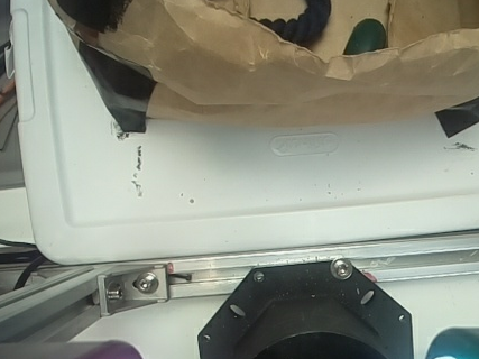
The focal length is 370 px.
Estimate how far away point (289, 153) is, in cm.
29.2
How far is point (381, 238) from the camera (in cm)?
29.3
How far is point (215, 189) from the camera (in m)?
0.292
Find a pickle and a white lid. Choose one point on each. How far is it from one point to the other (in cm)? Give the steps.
Pickle: pixel (365, 37), depth ≈ 27.2 cm
White lid: pixel (304, 183), depth ≈ 29.2 cm
Offset in the image plane ≈ 11.7 cm
Depth offset = 29.2 - 27.2 = 2.0 cm
Total distance = √(offset in the image plane² + depth offset²) = √(11.7² + 2.0²) = 11.9 cm
